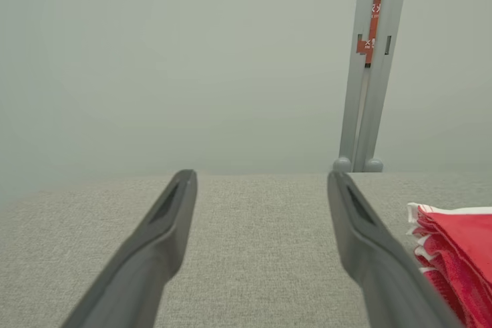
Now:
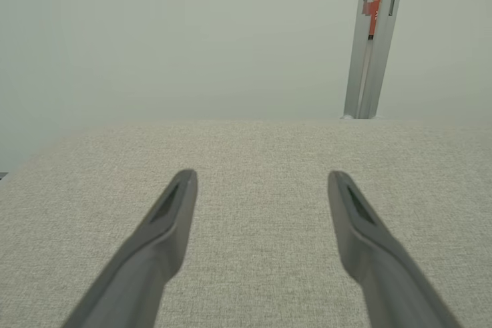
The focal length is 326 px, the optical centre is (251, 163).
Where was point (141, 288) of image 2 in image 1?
on the gripper
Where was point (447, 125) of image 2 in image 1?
[460, 184]
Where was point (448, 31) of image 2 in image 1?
[448, 70]
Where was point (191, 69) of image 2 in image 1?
[174, 110]
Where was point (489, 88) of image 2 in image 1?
out of view
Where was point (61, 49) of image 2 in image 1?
[31, 91]
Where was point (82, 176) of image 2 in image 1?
[26, 264]
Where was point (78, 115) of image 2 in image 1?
[51, 160]
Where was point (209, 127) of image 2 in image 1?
hidden
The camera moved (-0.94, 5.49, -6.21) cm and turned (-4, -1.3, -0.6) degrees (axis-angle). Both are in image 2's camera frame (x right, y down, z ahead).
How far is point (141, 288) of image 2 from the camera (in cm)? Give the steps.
Same point in image 1: it moves with the camera, so can't triangulate
Depth ≈ 6.7 cm
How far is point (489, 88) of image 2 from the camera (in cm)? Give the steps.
Same point in image 1: out of view, so can't triangulate
Depth ≈ 72.5 cm
